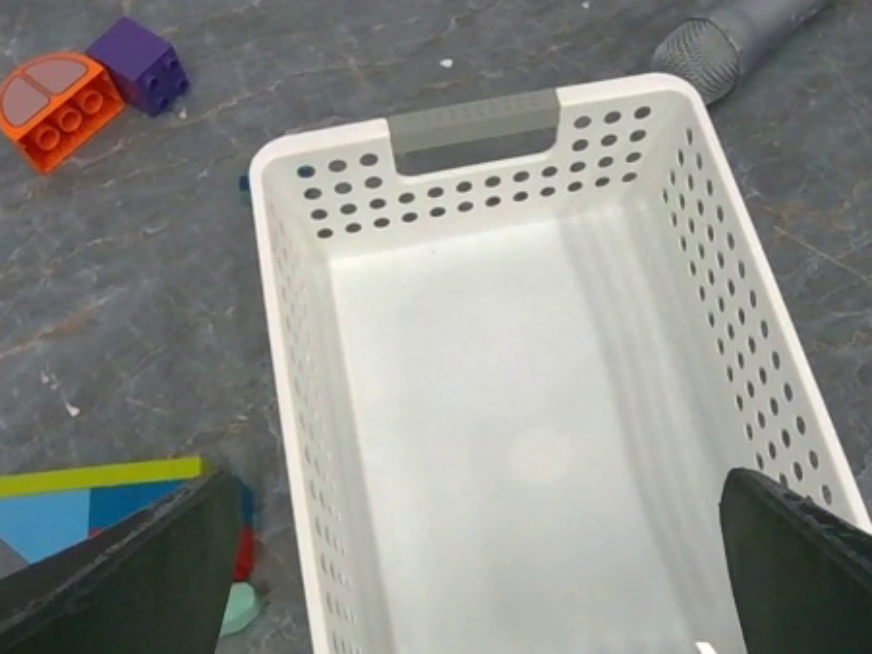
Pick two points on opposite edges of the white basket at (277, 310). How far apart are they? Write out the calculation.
Real size ≈ 20.9 cm
Opposite edges: (292, 504), (830, 417)
Size in pixels = √((830 - 292)² + (504 - 417)²) = 545 px
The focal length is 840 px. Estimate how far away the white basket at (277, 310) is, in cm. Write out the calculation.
Distance = focal length × real size / size in pixels = 840 × 20.9 / 545 = 32.2 cm
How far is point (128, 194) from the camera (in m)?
0.46
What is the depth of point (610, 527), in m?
0.39
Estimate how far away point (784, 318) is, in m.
0.34
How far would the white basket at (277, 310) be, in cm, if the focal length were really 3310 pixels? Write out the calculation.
Distance = focal length × real size / size in pixels = 3310 × 20.9 / 545 = 126.9 cm
